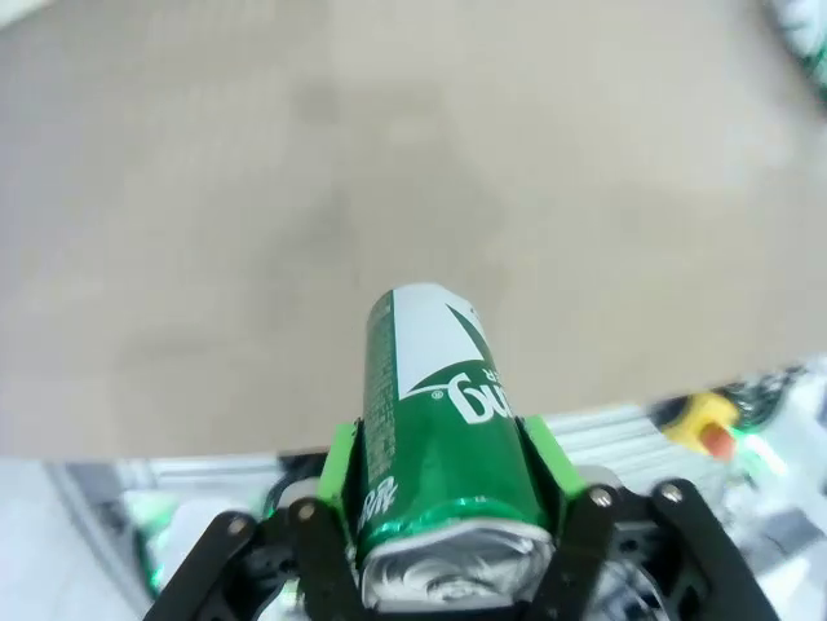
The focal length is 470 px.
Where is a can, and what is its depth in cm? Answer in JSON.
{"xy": [452, 529], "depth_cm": 9.6}
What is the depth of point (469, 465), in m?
0.109
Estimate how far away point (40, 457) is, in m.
0.303
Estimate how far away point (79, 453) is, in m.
0.305
